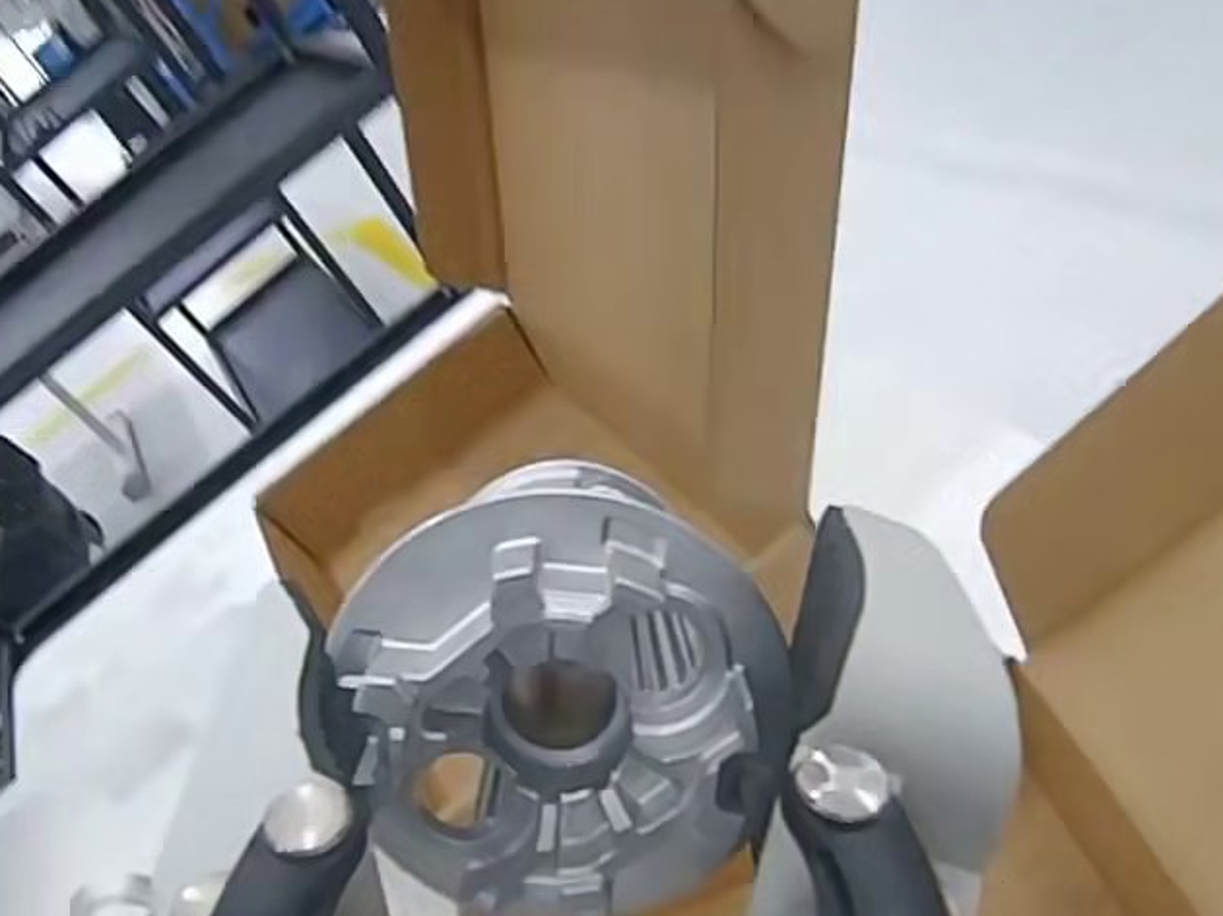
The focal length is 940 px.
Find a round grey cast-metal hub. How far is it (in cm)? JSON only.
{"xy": [556, 666], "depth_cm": 10.9}
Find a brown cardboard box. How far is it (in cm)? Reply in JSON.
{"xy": [616, 18], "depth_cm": 38.2}
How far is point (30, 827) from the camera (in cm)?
57.9
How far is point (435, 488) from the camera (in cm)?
60.5
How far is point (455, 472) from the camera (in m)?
0.605
